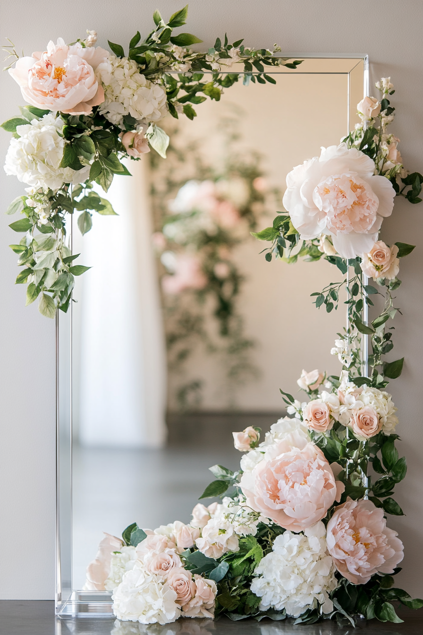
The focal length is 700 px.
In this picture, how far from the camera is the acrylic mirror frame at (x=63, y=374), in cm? Its depth is about 92.3 cm.
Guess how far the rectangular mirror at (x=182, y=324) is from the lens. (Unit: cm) I'd say 93.1 cm.
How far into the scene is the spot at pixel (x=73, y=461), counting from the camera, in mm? Approximately 926 mm.
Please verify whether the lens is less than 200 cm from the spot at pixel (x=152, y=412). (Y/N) Y
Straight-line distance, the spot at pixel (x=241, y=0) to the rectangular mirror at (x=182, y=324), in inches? I'd say 17.0 in.
